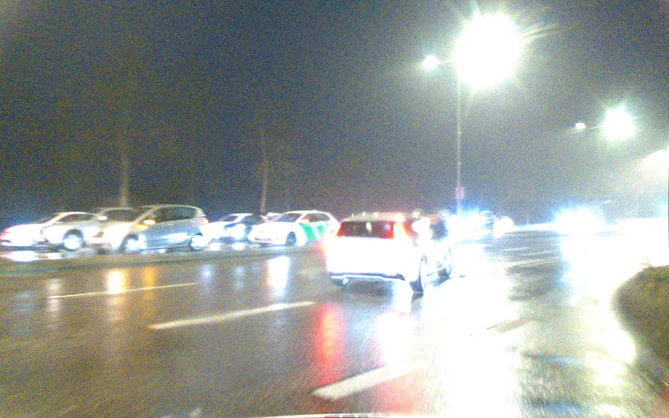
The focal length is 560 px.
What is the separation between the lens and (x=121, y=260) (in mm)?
14404

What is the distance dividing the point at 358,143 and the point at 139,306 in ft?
169

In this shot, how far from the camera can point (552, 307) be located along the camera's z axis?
9.18m

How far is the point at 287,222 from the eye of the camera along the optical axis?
2267 cm

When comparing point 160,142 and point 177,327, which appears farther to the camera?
point 160,142

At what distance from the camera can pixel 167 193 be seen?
47066 mm

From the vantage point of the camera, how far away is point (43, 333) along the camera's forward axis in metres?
6.67

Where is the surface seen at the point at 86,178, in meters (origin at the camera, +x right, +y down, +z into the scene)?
(-18.63, -1.89, 41.35)

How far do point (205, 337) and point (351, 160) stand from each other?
52.9 metres

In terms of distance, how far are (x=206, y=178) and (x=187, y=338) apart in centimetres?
4223

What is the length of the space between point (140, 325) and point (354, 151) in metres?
52.8

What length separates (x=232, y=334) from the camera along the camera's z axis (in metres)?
6.88

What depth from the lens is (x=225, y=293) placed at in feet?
33.0

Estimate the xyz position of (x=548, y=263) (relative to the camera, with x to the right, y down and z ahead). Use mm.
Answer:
(6273, 1656, 16933)

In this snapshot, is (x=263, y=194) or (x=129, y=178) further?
(x=263, y=194)

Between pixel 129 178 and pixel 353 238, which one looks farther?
pixel 129 178

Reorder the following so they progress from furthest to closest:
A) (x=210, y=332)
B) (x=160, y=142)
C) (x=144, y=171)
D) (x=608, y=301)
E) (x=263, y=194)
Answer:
(x=263, y=194), (x=144, y=171), (x=160, y=142), (x=608, y=301), (x=210, y=332)

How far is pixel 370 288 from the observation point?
36.0ft

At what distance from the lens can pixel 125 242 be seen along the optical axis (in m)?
17.3

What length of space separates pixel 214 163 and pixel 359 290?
39942 mm

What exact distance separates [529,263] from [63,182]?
118 feet

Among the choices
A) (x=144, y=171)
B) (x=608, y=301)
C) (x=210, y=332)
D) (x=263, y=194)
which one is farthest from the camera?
(x=263, y=194)

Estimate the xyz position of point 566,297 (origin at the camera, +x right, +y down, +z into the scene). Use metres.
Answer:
(4.13, 1.59, 10.25)
